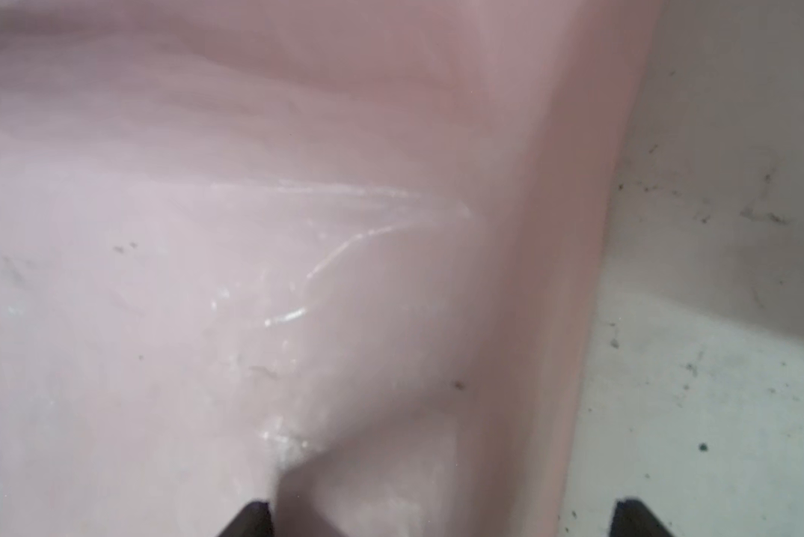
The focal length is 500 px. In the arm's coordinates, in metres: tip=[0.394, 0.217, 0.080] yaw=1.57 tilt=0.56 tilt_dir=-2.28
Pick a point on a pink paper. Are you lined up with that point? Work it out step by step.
Pink paper: at (242, 155)
Going straight down, the gripper lands at: (532, 393)
Error right in the picture: about -0.022 m
Error up in the picture: about 0.065 m
Picture right, in the arm's axes = (cos(yaw), sin(yaw)) = (cos(1.57), sin(1.57)) = (0.001, 1.000)
Picture up, in the arm's axes = (-sin(yaw), cos(yaw)) = (-1.000, 0.001)
Move = error right * picture right + error up * picture up = -0.022 * (0.001, 1.000) + 0.065 * (-1.000, 0.001) = (-0.065, -0.022) m
Goal = tip + move = (0.394, 0.217) + (-0.065, -0.022) = (0.329, 0.195) m
Length of the move = sqrt((-0.065)^2 + (-0.022)^2) = 0.069 m
Lined up (within 0.02 m)? 0.069 >= 0.02, so no
